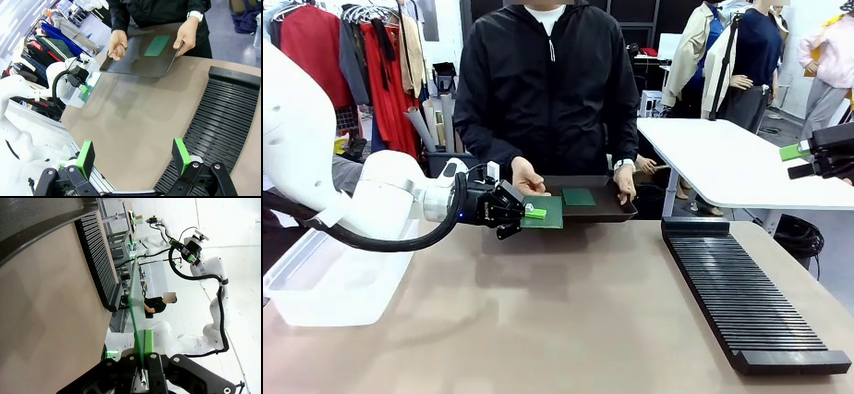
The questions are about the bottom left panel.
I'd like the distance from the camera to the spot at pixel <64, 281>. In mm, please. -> 330 millimeters.
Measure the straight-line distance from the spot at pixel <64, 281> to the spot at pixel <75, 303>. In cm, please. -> 6.8 centimeters.
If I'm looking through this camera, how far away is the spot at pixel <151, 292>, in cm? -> 256.5 centimeters.
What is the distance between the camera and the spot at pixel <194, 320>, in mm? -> 3632 millimeters.
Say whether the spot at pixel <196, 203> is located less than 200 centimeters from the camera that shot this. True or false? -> False.
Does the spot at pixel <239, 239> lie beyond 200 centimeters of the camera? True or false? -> True.
